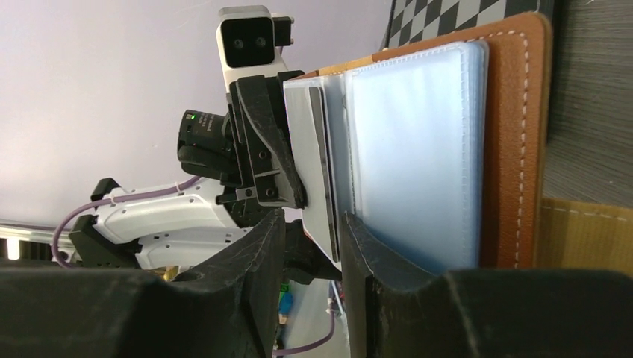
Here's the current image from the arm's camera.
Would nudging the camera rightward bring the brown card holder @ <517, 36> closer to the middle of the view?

yes

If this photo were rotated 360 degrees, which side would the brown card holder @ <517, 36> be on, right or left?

right

